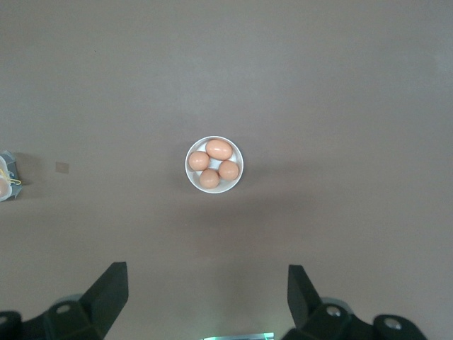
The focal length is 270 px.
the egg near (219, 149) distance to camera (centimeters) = 56
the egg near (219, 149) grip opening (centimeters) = 6
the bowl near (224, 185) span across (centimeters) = 12
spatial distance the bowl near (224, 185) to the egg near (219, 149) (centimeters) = 8
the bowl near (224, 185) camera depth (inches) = 23
